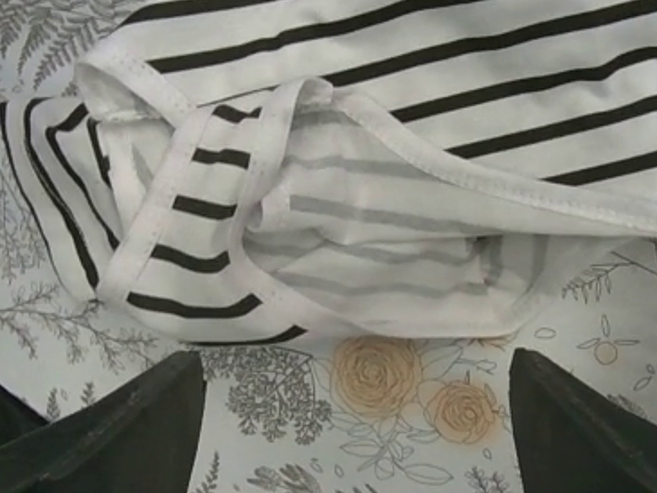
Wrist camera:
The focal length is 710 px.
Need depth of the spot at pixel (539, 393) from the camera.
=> 121 mm
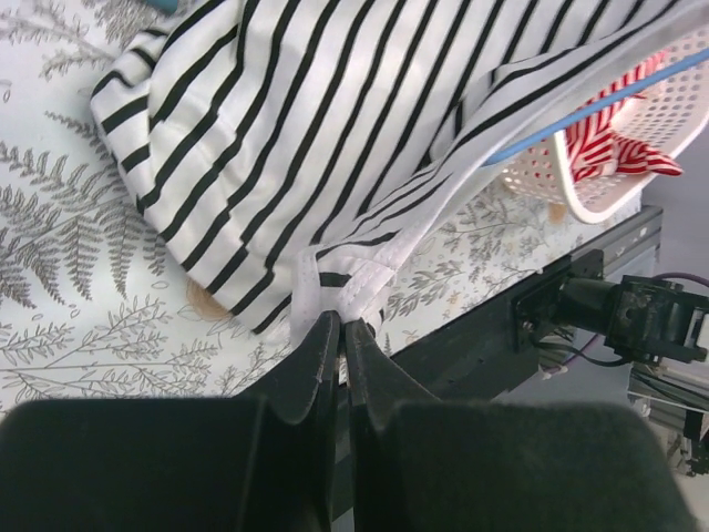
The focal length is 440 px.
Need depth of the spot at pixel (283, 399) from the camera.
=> 76 mm
